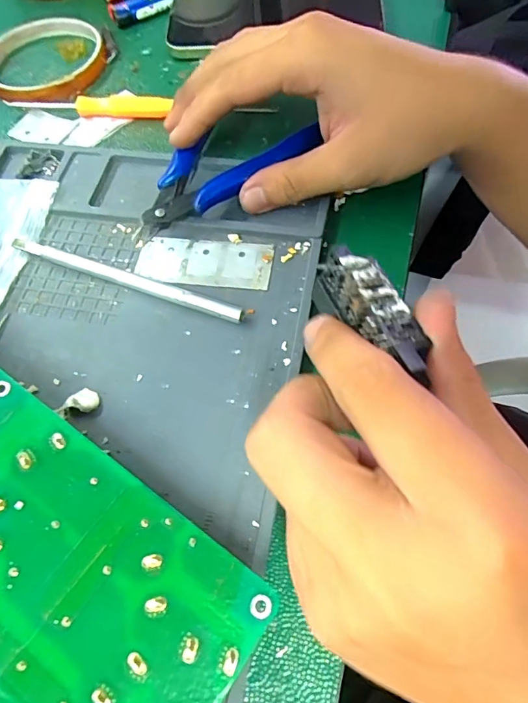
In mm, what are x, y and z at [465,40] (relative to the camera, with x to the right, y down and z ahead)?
(132, -204, 299)

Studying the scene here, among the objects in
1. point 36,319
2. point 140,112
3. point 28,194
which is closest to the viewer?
point 36,319

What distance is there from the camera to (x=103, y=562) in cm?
14.0

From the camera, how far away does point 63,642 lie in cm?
13.1

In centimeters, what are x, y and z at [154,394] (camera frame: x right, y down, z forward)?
(-4.8, 1.9, 20.1)

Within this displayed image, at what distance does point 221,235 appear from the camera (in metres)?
0.238

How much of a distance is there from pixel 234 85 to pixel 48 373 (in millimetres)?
158

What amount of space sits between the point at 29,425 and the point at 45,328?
0.077 meters

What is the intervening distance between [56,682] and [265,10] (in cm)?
41.7

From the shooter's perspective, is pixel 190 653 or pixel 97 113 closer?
pixel 190 653

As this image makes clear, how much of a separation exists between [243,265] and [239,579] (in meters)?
0.145

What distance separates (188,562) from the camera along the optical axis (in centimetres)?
14.1

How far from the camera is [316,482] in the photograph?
106mm

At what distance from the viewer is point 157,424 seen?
195 millimetres

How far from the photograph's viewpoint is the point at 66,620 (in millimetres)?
133

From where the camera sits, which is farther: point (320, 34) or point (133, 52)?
point (133, 52)

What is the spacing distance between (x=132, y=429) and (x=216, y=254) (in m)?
0.098

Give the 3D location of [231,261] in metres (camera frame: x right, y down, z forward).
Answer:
(-0.017, -0.046, 0.232)

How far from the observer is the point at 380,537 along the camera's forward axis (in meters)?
0.100

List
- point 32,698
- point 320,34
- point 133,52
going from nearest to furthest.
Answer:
point 32,698 < point 320,34 < point 133,52

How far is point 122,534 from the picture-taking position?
144 millimetres

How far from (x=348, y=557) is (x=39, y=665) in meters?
0.096

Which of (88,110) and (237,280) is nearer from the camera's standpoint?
(237,280)
